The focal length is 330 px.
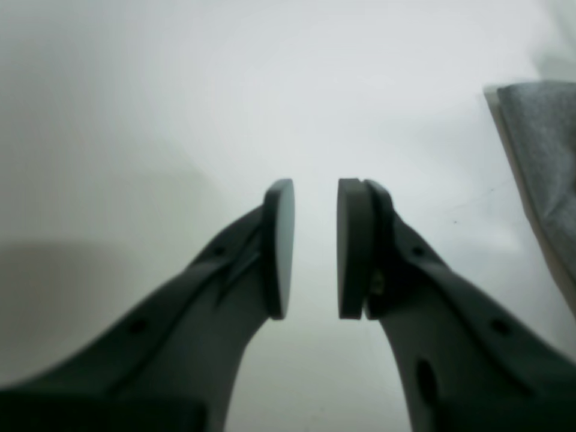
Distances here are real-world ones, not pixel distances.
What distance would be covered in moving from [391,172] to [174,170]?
0.433 ft

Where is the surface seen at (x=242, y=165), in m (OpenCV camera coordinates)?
(-0.027, -0.030, 0.201)

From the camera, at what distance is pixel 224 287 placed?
77 mm

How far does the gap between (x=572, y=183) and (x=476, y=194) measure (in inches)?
2.77

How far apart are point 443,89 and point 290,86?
107 mm

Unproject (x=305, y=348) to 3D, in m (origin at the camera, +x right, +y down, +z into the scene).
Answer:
(0.010, 0.075, 0.183)

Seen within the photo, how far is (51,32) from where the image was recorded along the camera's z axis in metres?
0.21

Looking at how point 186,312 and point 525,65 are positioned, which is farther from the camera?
point 525,65

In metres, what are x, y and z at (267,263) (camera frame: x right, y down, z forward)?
(-0.005, 0.013, 0.088)

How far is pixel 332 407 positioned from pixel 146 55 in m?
0.24

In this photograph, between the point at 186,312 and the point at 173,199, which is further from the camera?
the point at 173,199

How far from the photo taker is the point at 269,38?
219mm

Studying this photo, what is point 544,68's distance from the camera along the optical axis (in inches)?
8.83

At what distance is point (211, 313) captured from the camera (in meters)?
0.07

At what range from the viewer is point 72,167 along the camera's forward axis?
198 mm

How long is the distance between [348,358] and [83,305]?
145 millimetres

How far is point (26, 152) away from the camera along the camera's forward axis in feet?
0.65

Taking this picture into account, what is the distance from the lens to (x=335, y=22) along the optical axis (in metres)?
0.22

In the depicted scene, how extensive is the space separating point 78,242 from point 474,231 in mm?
233

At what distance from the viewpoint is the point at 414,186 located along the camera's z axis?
0.20 metres
